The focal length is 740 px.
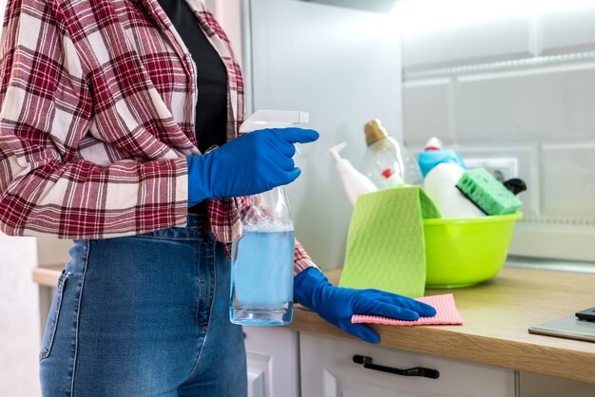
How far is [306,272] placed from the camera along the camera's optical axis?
1.20 metres

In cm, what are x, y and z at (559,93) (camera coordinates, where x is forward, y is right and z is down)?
(150, 53, -21)

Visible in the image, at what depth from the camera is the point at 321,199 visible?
1.57m

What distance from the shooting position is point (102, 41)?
3.19 feet

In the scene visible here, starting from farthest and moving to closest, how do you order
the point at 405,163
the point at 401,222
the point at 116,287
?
the point at 405,163 → the point at 401,222 → the point at 116,287

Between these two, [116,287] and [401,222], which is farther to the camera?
[401,222]

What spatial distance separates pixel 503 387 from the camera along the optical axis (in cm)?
97

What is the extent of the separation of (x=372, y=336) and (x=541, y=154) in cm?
67

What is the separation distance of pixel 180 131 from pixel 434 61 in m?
0.89

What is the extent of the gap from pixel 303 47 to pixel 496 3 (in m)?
0.43

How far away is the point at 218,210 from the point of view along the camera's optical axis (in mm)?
1025

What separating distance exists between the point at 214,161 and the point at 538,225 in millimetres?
863

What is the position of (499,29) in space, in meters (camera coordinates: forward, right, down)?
(1.58, 0.43, -0.36)

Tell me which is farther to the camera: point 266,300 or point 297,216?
point 297,216

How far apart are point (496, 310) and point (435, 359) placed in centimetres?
14

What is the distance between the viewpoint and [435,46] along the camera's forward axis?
5.57 feet

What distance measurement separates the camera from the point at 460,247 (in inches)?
51.0

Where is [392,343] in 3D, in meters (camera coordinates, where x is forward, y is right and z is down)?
(1.07, 0.14, 0.21)

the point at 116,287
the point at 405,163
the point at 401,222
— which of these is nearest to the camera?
the point at 116,287

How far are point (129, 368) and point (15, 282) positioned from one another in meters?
1.10

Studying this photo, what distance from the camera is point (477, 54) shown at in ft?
5.32

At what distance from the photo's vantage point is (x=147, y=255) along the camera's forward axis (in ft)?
3.20
